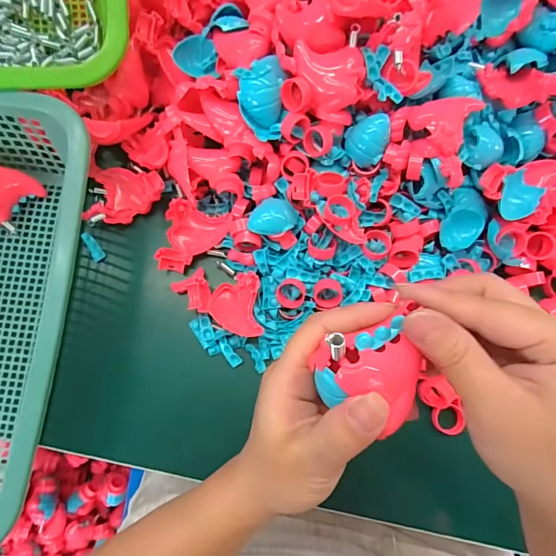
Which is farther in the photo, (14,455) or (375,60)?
(375,60)

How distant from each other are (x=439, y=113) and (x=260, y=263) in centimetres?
19.4

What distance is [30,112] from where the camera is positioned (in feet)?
1.119

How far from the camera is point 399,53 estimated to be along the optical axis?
33.1 centimetres

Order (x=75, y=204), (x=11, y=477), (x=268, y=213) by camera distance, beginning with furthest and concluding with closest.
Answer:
(x=268, y=213) → (x=75, y=204) → (x=11, y=477)

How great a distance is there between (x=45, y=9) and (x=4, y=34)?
0.046m

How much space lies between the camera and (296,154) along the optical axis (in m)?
0.366

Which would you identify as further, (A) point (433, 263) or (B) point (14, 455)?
(A) point (433, 263)

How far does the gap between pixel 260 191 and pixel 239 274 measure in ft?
0.261

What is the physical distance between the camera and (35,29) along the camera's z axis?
15.73 inches

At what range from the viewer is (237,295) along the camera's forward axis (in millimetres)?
383

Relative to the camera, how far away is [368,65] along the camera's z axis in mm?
345

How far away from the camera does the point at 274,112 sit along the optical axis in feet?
1.178

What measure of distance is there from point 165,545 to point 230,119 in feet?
1.093

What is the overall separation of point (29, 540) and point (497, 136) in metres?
0.870

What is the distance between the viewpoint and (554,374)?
0.174 metres

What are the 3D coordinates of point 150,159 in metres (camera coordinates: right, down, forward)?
(-0.117, -0.109, 0.377)

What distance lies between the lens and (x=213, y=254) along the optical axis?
395mm

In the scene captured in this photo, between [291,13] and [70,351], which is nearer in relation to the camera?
[291,13]

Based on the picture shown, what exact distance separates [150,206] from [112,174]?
49mm

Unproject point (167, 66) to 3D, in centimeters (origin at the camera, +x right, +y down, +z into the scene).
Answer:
(-10.2, -19.5, 37.8)

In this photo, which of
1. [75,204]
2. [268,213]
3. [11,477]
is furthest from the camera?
[268,213]

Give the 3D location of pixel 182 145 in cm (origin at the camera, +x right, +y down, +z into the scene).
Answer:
(-8.6, -12.0, 37.2)
